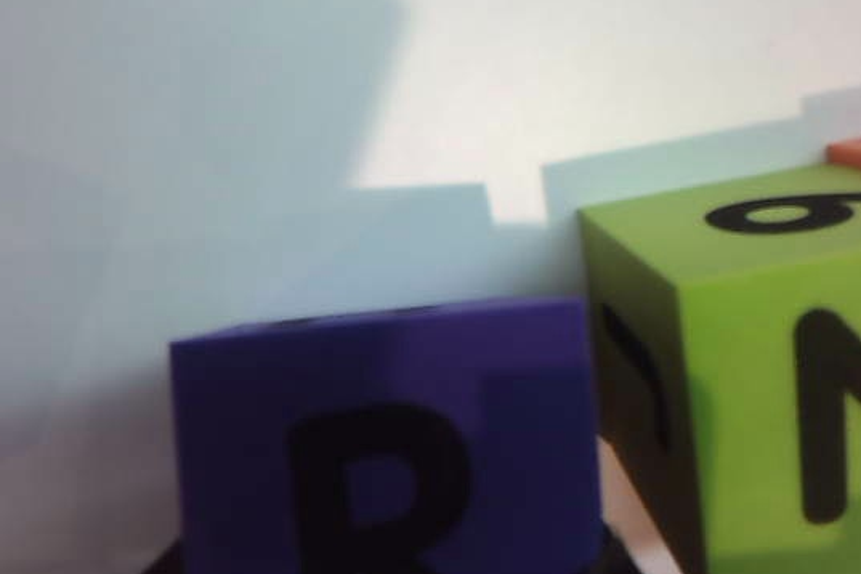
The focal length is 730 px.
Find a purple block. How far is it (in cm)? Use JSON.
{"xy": [390, 464], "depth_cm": 8.5}
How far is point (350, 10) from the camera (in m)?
0.124
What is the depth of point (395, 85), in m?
0.128
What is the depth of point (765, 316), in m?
0.090
